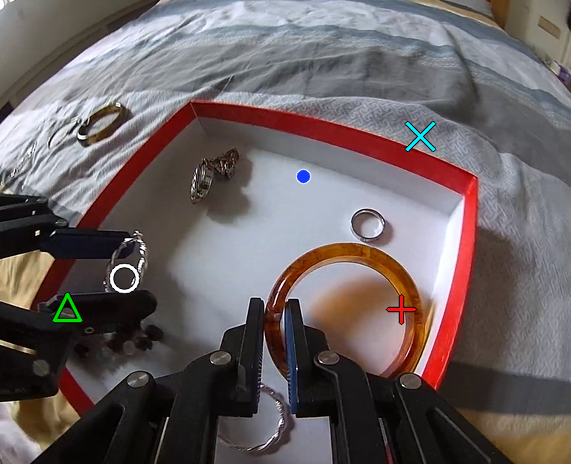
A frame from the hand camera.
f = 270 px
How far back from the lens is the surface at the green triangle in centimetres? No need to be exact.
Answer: 8
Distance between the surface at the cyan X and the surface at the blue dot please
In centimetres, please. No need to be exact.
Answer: 10
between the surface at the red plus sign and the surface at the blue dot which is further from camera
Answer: surface at the blue dot
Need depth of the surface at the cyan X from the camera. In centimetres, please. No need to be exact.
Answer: 18
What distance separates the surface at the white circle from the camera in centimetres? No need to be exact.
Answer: 15
